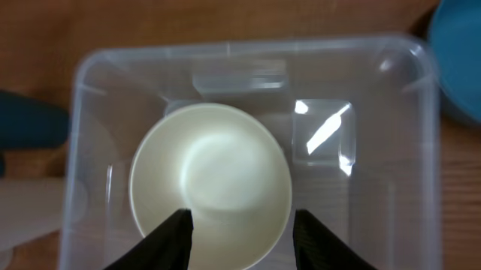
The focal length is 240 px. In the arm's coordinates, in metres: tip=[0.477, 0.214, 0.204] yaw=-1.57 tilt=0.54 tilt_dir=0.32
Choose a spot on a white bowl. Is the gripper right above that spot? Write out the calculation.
White bowl: pixel (211, 168)
Going straight down, the gripper lands at: (267, 180)
Offset right in the picture ≈ -0.067 m
Offset up in the picture ≈ 0.010 m
Picture right, in the arm's axes = (cos(yaw), sin(yaw)) = (cos(-1.57), sin(-1.57)) = (0.001, -1.000)
Picture up, in the arm's axes = (-sin(yaw), cos(yaw)) = (1.000, 0.001)
Move = offset right * picture right + offset up * picture up = -0.067 * (0.001, -1.000) + 0.010 * (1.000, 0.001) = (0.010, 0.067) m
Goal = tip + move = (0.477, 0.214) + (0.010, 0.067) = (0.487, 0.281) m
Distance to move = sqrt(0.010^2 + 0.067^2) = 0.068 m
Lined up (within 0.02 m)? 0.068 >= 0.02, so no
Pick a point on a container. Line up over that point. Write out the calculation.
Container: pixel (340, 94)
Going straight down, the gripper lands at: (267, 180)
Offset right in the picture ≈ 0.078 m
Offset up in the picture ≈ 0.095 m
Picture right, in the arm's axes = (cos(yaw), sin(yaw)) = (cos(-1.57), sin(-1.57)) = (0.001, -1.000)
Picture up, in the arm's axes = (-sin(yaw), cos(yaw)) = (1.000, 0.001)
Move = offset right * picture right + offset up * picture up = 0.078 * (0.001, -1.000) + 0.095 * (1.000, 0.001) = (0.095, -0.078) m
Goal = tip + move = (0.477, 0.214) + (0.095, -0.078) = (0.572, 0.136) m
Distance to move = sqrt(0.095^2 + (-0.078)^2) = 0.123 m
Lined up before the move (within 0.02 m)? 0.123 >= 0.02, so no
